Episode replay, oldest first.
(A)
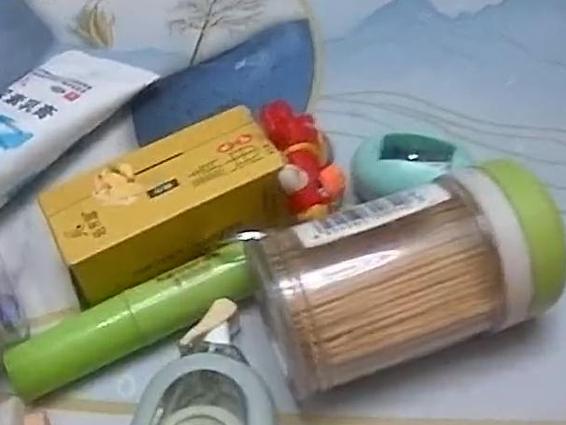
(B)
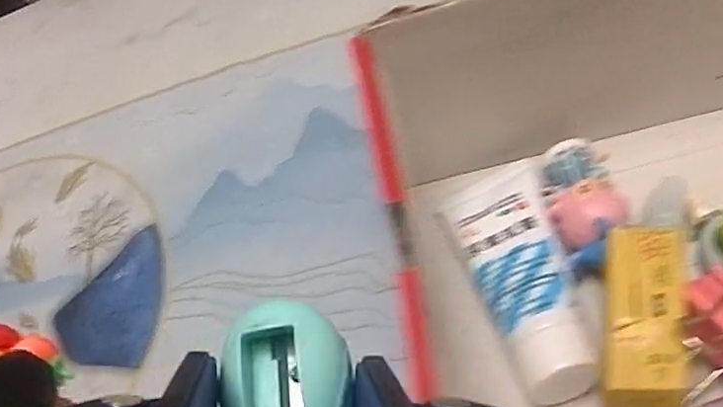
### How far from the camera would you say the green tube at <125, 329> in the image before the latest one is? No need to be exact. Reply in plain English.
About 20cm.

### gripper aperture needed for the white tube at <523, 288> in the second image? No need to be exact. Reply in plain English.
The white tube at <523, 288> in the second image: about 4cm.

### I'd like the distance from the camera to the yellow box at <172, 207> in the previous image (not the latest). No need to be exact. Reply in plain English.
Approximately 20cm.

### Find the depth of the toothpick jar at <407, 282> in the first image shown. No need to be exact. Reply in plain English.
I'd say 17cm.

